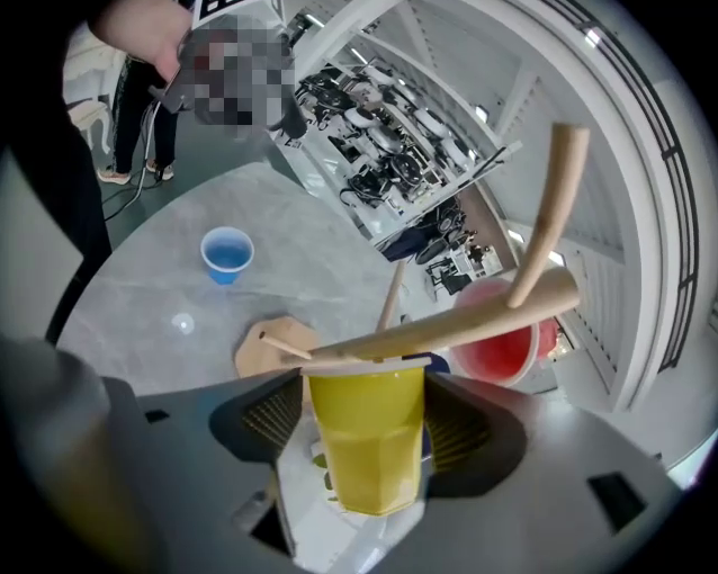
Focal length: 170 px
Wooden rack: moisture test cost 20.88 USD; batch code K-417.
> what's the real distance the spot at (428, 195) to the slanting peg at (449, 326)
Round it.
The slanting peg at (449, 326) lies at a distance from the spot at (428, 195) of about 165 centimetres.
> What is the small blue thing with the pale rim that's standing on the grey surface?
It is a blue cup.
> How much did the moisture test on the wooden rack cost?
20.88 USD
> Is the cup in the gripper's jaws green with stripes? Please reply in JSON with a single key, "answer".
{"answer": "no"}
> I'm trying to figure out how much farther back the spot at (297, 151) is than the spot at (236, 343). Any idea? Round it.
How much farther the spot at (297, 151) is than the spot at (236, 343) from the camera: 183 centimetres.
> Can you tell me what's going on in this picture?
A gripper is holding a yellow cup close to a wooden rack with slanting pegs, above a grey tabletop. A blue cup stands on the table and a red container sits off to the right. Behind them is a large, bright indoor space with a curved white structure, cluttered equipment and someone standing in the background.
